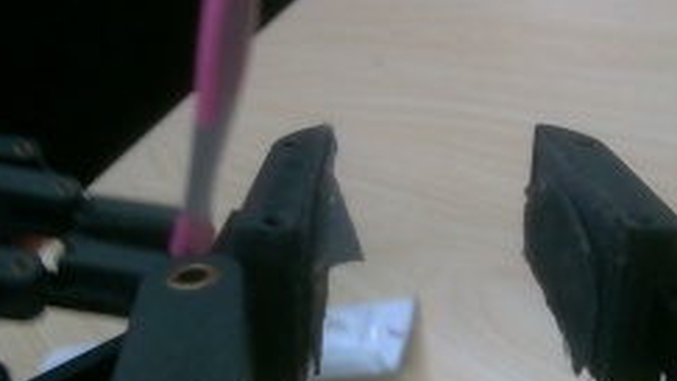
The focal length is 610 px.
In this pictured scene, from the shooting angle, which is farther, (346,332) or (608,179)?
(346,332)

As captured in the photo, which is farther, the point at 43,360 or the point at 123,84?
the point at 123,84

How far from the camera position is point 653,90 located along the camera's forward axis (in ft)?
0.986

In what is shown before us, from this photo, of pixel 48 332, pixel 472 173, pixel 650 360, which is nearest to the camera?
pixel 650 360

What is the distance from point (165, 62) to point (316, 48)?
3.011 feet

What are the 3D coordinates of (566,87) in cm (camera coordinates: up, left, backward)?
(5.8, -13.0, -33.2)

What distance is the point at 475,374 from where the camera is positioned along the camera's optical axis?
0.809 ft

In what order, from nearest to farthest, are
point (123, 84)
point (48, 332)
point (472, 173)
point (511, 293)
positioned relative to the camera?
1. point (511, 293)
2. point (472, 173)
3. point (48, 332)
4. point (123, 84)

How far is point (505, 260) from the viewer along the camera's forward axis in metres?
0.275

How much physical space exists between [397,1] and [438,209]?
251mm

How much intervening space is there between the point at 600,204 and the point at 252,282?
1.73 inches

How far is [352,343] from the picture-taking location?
0.866 feet

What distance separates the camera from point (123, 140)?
1327mm

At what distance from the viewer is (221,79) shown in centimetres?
15.8

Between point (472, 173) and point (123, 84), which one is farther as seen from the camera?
point (123, 84)

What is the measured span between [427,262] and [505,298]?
0.149 feet

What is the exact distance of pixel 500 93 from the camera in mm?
356

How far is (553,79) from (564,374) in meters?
0.180

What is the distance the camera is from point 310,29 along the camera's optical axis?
535 mm

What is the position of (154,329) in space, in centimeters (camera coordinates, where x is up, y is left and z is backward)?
(-1.4, 1.8, -6.4)

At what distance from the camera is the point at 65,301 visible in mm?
178

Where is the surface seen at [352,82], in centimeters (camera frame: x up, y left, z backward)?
(8.0, -1.1, -44.1)

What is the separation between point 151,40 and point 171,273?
1.327 metres
